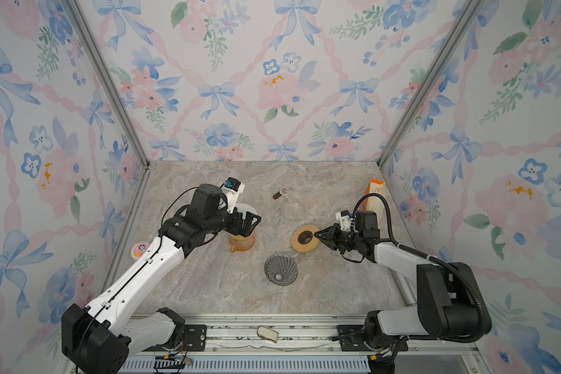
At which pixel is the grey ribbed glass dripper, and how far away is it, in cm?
(281, 269), 85.8 cm
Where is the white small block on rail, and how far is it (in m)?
(266, 333), 0.741 m
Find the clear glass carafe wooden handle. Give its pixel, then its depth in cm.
(278, 193), 101.1 cm
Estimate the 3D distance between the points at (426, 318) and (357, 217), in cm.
33.7
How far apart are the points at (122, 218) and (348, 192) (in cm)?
100.6
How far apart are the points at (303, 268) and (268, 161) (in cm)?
55.9
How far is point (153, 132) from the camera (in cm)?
112.6
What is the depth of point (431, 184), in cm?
93.4
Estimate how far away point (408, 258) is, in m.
0.546
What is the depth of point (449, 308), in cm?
44.0
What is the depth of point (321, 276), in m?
0.881
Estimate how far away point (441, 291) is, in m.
0.453
